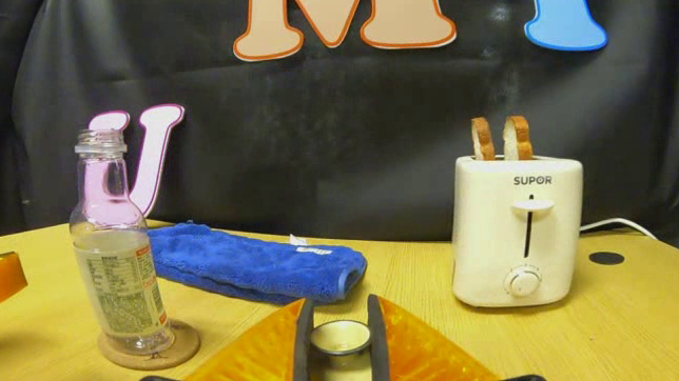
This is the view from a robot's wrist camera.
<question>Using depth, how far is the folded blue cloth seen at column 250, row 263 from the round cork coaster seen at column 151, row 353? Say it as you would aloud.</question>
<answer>Eighteen centimetres</answer>
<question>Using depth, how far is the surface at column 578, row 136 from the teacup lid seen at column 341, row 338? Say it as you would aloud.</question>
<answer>Fifty-four centimetres</answer>
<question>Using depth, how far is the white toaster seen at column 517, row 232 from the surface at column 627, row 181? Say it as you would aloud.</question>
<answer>Thirty-seven centimetres</answer>
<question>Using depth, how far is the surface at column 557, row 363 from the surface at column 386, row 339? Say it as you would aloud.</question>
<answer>Twenty-one centimetres</answer>
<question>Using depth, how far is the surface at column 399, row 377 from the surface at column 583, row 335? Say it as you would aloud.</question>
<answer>Twenty-seven centimetres</answer>
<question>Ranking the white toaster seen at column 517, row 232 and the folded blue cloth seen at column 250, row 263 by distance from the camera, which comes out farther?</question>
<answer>The folded blue cloth</answer>
